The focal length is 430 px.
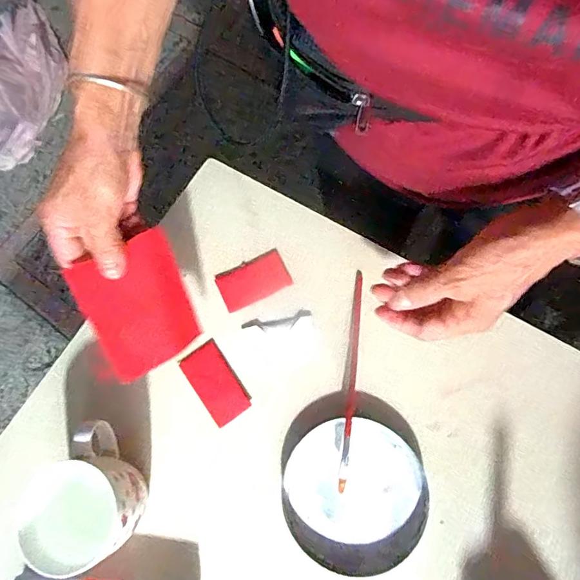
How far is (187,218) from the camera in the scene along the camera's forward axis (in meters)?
0.494

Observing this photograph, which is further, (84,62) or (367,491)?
(367,491)

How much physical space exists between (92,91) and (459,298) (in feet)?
1.031

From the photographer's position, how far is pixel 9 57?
53.49 inches

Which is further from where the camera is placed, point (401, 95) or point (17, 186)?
point (17, 186)

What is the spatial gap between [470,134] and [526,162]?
0.158ft

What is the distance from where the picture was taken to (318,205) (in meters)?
0.513

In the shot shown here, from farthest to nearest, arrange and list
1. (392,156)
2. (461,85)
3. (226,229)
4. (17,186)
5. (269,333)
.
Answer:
(17,186) > (226,229) > (269,333) > (392,156) > (461,85)

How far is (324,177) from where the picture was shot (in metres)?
0.511

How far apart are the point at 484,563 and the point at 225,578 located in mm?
224

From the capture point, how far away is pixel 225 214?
494mm

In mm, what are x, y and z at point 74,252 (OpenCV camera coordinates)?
(-186, -33, 372)

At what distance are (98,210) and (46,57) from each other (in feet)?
4.276

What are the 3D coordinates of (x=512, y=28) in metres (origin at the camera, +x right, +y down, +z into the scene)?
(0.105, -0.124, 0.204)

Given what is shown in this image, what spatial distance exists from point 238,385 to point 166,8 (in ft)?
1.092

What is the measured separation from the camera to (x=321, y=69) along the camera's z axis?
1.083 ft

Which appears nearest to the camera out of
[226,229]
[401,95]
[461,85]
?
[461,85]

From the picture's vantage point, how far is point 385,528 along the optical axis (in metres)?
0.382

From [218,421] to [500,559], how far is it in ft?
0.899

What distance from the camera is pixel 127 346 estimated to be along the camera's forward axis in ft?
1.214

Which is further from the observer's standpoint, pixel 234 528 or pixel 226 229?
pixel 226 229

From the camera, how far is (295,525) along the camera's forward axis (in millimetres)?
385

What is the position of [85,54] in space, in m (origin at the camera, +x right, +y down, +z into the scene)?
(-0.150, -0.172, 0.315)
